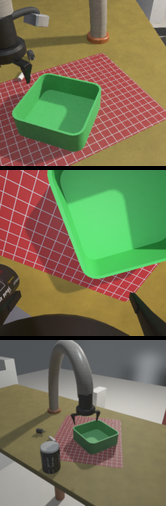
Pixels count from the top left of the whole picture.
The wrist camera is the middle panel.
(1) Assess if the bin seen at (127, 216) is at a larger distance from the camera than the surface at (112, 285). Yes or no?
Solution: No
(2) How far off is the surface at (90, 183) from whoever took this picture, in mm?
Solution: The surface at (90, 183) lies at roughly 198 millimeters from the camera.
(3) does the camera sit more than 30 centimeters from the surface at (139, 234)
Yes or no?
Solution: No
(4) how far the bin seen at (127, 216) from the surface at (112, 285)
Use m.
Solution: The Euclidean distance from the bin seen at (127, 216) to the surface at (112, 285) measures 0.153 meters.
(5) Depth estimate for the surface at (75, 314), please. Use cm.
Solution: The distance between the lens and the surface at (75, 314) is 31.8 centimeters.
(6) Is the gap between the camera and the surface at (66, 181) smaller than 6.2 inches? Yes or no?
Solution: No
